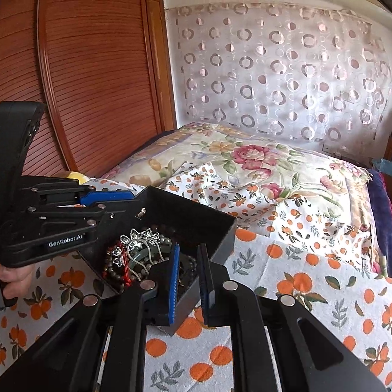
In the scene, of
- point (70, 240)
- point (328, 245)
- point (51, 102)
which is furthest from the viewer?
point (51, 102)

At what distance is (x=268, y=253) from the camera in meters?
0.208

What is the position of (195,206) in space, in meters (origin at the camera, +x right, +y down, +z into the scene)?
(0.000, 0.012, 0.207)

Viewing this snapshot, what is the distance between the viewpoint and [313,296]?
0.154m

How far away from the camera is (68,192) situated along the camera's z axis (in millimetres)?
152

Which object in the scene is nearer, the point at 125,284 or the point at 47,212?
the point at 47,212

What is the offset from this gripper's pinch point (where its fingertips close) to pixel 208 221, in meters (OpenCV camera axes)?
(0.018, -0.014, 0.075)

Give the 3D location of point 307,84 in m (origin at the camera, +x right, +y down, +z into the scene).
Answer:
(1.055, -1.058, 1.285)

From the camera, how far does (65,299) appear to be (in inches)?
6.50

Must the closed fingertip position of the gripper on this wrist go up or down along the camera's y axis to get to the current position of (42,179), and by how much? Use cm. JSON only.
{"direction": "up", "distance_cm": 5.9}

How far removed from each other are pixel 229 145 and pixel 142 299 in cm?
113.1

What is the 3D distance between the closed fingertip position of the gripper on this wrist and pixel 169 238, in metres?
0.097

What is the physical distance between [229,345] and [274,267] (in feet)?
0.339

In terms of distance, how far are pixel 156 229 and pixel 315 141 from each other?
1942 millimetres

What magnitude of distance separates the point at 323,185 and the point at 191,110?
5.828 feet

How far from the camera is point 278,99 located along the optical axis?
1.533 meters

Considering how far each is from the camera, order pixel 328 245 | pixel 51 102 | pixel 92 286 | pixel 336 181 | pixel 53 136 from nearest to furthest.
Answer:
pixel 92 286 → pixel 328 245 → pixel 51 102 → pixel 53 136 → pixel 336 181

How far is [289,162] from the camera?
91.2 centimetres

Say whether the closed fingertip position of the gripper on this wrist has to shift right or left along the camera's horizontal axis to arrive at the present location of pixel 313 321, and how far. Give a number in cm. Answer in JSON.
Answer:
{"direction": "right", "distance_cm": 5.2}

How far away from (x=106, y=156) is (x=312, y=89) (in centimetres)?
182.4

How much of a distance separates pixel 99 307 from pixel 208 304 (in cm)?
4.7

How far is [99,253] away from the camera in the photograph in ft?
0.629

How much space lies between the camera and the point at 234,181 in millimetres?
819

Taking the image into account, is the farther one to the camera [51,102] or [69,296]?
[51,102]

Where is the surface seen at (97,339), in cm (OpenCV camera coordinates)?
(-3.8, 5.5, 4.8)

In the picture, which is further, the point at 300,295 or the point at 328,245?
the point at 328,245

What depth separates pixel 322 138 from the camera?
1504 mm
